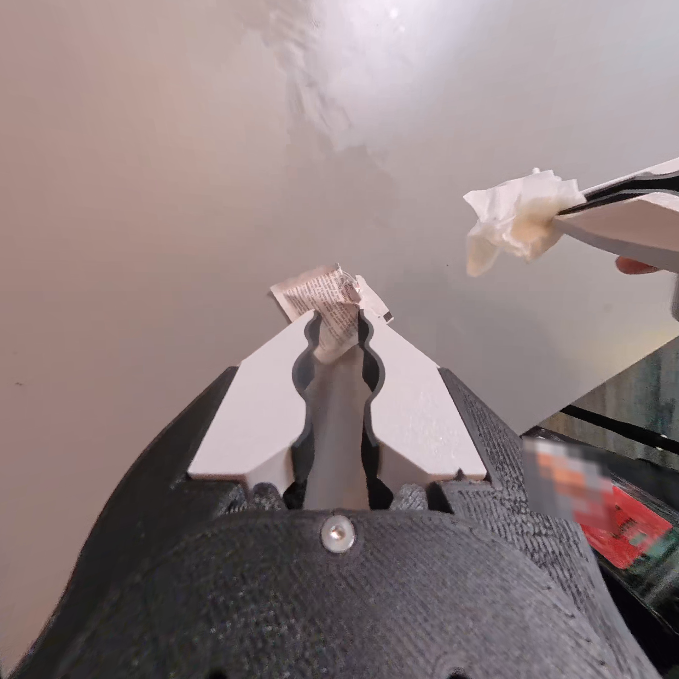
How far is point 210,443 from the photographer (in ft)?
0.23

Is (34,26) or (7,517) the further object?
(7,517)

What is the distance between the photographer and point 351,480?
19.3 centimetres

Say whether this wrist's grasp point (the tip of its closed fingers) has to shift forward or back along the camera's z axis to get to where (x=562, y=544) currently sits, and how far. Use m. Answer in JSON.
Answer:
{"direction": "back", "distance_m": 0.100}

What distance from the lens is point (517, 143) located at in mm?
191

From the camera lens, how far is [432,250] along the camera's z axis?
0.602ft

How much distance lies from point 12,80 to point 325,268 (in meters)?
0.14

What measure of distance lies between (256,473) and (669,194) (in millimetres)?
145

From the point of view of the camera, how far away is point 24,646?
0.14m

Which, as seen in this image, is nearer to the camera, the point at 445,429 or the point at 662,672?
the point at 445,429

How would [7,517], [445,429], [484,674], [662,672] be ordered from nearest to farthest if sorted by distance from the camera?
[484,674]
[445,429]
[7,517]
[662,672]

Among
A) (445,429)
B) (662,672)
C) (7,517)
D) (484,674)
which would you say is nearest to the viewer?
(484,674)

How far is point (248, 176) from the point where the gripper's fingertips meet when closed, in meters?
0.08

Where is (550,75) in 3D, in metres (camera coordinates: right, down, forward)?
(0.141, -0.176, 0.190)

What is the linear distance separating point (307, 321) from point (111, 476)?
0.13 meters

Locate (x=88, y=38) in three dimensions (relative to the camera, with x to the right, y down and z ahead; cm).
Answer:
(-9.9, -11.9, 11.2)

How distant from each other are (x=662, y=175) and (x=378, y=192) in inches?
4.48

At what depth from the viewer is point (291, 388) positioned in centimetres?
8.6

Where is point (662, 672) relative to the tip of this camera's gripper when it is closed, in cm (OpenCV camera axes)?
(20.6, 22.7, 2.9)

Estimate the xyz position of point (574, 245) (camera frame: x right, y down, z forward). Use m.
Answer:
(0.186, -0.075, 0.226)

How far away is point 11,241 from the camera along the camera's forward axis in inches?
4.52

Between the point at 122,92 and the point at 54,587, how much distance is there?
0.766 feet

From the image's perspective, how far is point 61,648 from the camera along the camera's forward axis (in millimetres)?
41

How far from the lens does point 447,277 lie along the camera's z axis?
19.1 centimetres

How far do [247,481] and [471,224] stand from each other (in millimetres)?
199

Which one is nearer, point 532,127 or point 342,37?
point 342,37

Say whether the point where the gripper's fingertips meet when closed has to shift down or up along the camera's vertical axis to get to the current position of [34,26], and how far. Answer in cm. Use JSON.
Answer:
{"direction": "up", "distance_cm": 10.2}
